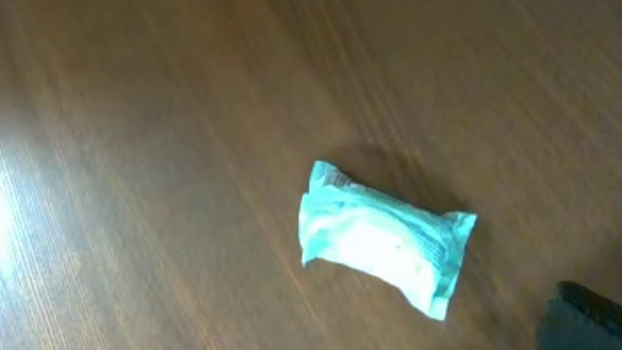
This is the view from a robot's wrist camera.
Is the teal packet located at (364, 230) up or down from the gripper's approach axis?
down
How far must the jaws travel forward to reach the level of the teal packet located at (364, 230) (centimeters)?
around 24.6 centimeters
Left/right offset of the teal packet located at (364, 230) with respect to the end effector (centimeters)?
right: 7.0 centimeters
